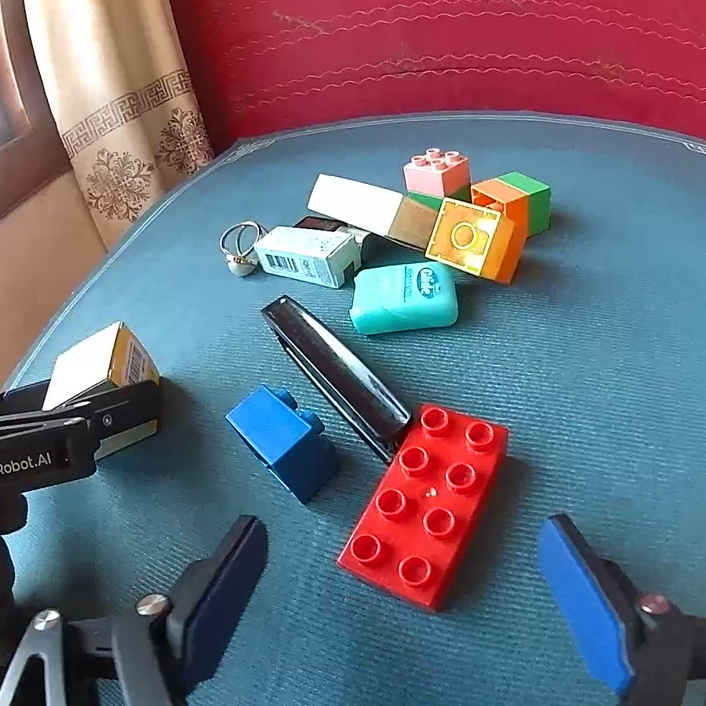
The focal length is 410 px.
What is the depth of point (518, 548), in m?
0.134
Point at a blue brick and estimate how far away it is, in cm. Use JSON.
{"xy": [285, 438], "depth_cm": 13.6}
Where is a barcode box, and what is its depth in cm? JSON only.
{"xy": [323, 258], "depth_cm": 21.2}
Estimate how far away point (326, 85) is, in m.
0.490
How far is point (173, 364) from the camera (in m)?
0.221
